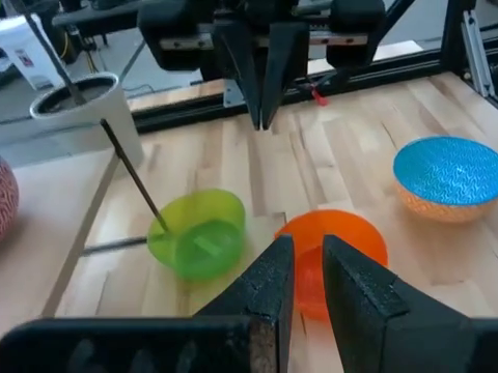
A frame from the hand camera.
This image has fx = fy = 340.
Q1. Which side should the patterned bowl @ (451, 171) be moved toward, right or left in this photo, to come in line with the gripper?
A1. Left

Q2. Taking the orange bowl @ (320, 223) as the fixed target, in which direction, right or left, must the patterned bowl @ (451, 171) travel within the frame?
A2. Left

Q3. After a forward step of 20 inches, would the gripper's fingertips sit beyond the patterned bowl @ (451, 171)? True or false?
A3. True

